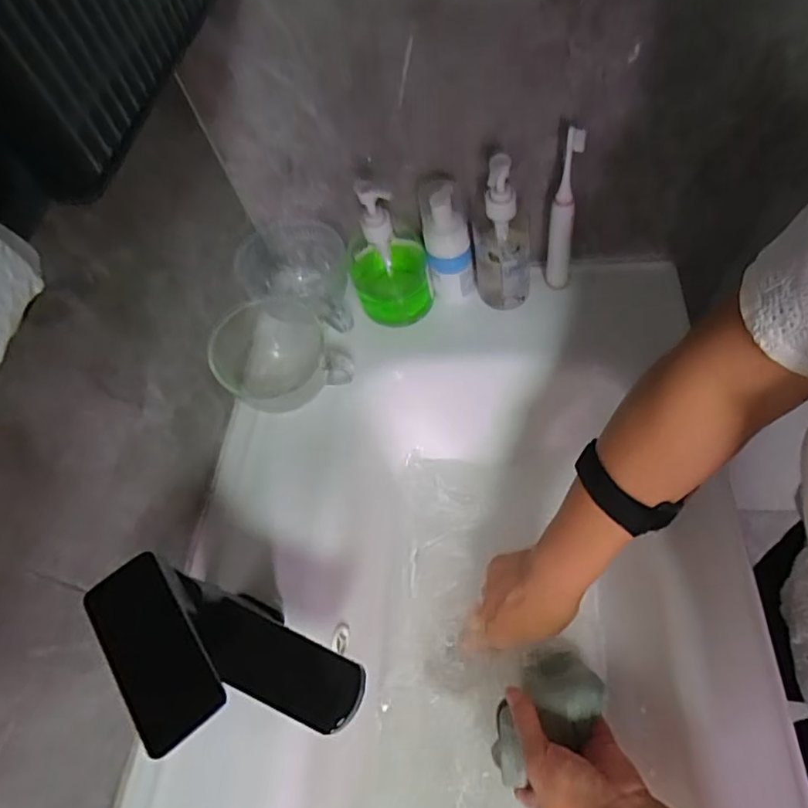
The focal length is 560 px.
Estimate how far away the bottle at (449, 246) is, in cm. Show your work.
Endpoints: (434, 177), (458, 302)
True size ≈ 13.6 cm
Size in pixels = √((458 - 434)² + (302 - 177)²) = 127 px
Distance = focal length · true size / size in pixels = 560 · 13.6 / 127 = 60.0 cm
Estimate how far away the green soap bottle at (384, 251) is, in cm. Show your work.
Endpoints: (371, 182), (395, 327)
True size ≈ 15.4 cm
Size in pixels = √((395 - 371)² + (327 - 182)²) = 147 px
Distance = focal length · true size / size in pixels = 560 · 15.4 / 147 = 58.7 cm
